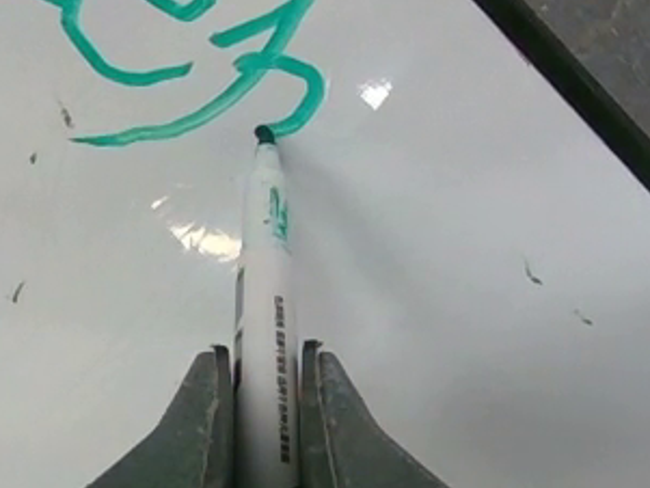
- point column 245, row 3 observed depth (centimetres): 17.5
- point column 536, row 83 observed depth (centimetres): 16.8
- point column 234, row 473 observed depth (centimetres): 12.2
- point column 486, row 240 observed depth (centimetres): 18.3
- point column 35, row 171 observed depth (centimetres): 20.1
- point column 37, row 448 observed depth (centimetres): 23.6
